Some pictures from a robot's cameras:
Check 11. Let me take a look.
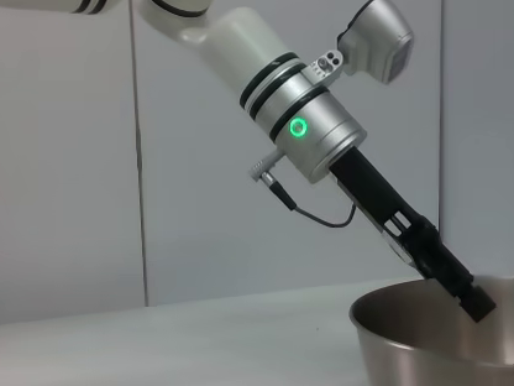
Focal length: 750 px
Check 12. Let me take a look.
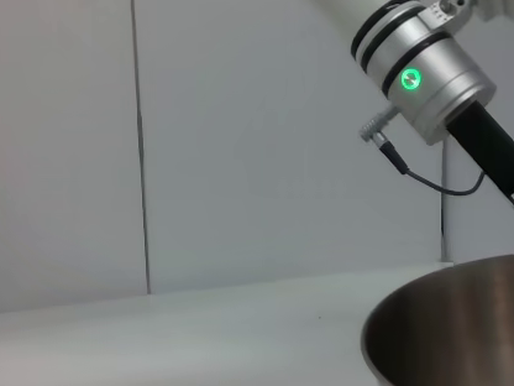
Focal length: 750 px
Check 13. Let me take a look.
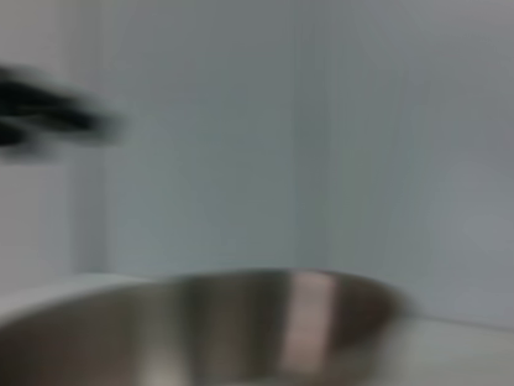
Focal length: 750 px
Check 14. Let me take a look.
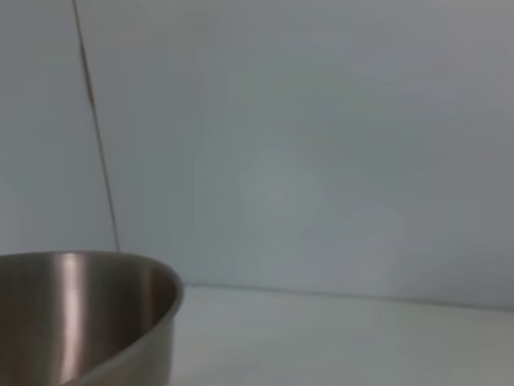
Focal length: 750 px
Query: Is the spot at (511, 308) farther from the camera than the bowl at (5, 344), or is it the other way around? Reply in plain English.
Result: It would be the spot at (511, 308).
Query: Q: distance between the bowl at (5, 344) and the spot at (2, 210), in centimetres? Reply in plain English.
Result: I get 37.0 cm.
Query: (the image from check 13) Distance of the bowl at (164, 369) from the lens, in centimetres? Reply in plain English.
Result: Close to 45.4 cm.
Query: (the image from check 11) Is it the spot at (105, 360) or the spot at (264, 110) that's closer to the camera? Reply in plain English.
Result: The spot at (264, 110) is closer to the camera.
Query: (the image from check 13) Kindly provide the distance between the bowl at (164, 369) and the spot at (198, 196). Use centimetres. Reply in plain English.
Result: I get 37.3 cm.
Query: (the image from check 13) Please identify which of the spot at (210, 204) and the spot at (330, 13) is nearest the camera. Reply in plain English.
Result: Going with the spot at (330, 13).
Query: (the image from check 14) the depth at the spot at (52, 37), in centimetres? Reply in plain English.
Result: The spot at (52, 37) sits about 63.7 cm away.
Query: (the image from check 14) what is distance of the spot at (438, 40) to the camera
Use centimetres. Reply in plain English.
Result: The depth is 46.4 cm.
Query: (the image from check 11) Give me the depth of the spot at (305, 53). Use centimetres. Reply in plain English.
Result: About 93.1 cm.
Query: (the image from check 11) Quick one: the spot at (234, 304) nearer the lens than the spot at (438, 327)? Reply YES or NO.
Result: NO.
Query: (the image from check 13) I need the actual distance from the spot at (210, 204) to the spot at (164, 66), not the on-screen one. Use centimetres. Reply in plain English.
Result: Straight line: 15.8 cm.
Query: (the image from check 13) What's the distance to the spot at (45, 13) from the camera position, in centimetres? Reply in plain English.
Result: Roughly 87.1 cm from the viewpoint.
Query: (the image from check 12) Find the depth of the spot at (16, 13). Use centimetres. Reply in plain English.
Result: 81.4 cm from the camera.
